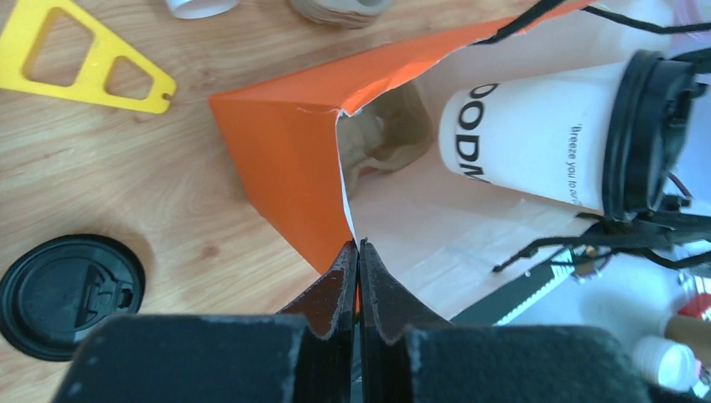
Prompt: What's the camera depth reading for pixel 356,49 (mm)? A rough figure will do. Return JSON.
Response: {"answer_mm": 422}

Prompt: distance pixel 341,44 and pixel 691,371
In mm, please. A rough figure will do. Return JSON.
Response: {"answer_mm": 803}

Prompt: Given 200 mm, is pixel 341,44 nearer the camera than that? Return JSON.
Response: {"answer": false}

